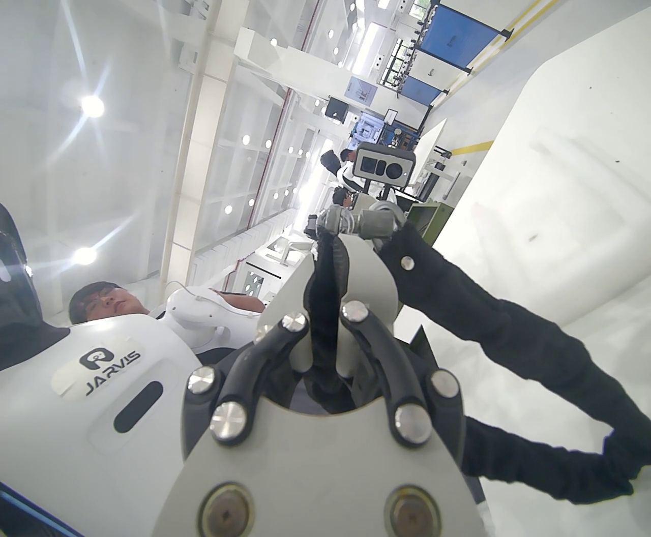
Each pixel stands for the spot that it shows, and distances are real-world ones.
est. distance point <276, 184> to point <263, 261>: 5.7 feet
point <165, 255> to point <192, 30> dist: 10.5 feet
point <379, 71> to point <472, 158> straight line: 12.8 feet
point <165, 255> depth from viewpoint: 13.0 feet
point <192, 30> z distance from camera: 9.6 feet
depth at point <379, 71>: 16.5 feet
